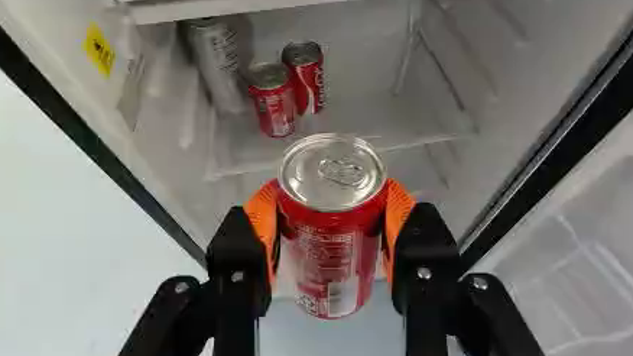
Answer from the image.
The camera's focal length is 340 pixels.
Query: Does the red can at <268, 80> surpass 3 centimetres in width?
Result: Yes
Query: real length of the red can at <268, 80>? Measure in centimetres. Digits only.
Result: 10.2
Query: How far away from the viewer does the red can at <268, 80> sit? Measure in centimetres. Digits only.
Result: 43.9
